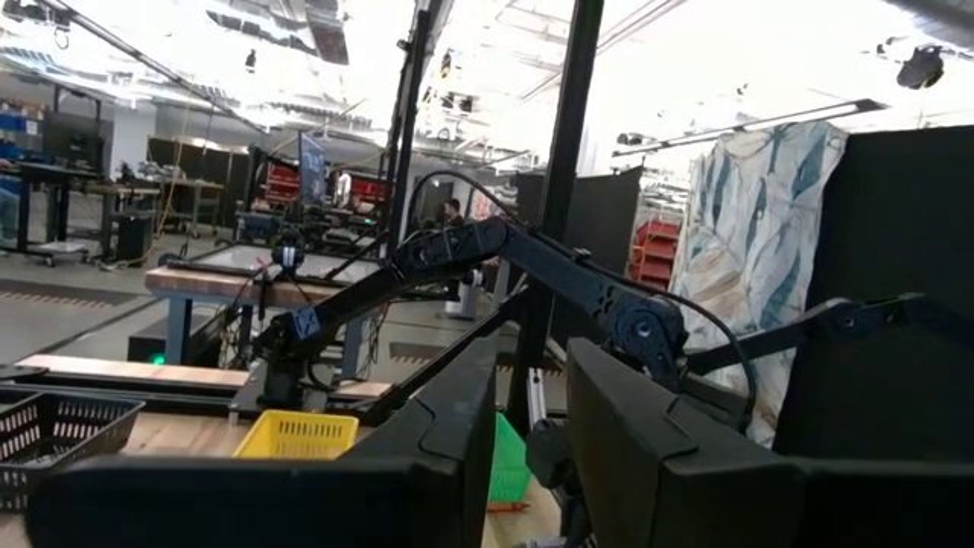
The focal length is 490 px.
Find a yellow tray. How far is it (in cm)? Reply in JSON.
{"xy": [309, 436], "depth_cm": 60.7}
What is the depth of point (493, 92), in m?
4.92
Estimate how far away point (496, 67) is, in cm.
486.7
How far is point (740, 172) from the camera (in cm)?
215.9
